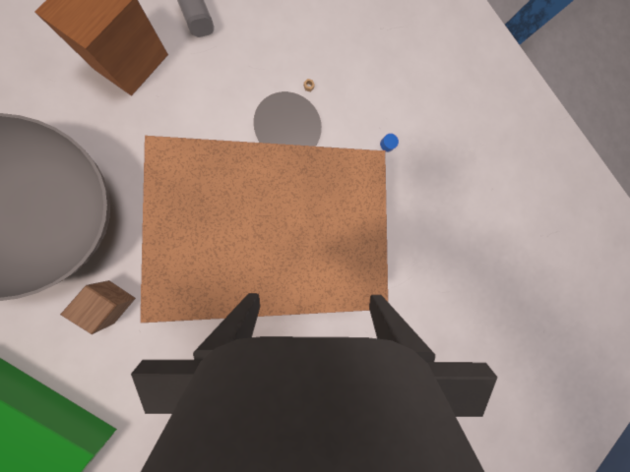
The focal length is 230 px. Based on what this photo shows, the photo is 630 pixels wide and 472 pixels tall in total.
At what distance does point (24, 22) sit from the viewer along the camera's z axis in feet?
0.863

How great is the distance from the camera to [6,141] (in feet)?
0.777

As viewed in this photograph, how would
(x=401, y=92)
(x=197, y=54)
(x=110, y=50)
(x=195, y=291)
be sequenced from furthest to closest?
1. (x=401, y=92)
2. (x=197, y=54)
3. (x=110, y=50)
4. (x=195, y=291)

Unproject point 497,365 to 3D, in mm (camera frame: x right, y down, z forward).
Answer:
(269, 191, 344)

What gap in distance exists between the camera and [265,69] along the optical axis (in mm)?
306

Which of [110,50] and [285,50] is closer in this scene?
[110,50]

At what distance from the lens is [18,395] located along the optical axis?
228 millimetres

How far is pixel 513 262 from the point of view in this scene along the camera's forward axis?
356 mm

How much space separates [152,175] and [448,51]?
43.7cm

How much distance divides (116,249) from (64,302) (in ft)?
0.251

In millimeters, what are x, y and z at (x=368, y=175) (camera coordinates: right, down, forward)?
(54, -61, 235)

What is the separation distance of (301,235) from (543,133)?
0.443m

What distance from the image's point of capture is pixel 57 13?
208mm

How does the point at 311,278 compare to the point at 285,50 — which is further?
the point at 285,50

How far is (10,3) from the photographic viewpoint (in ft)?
0.858

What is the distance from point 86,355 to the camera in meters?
0.259

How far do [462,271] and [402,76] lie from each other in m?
0.298
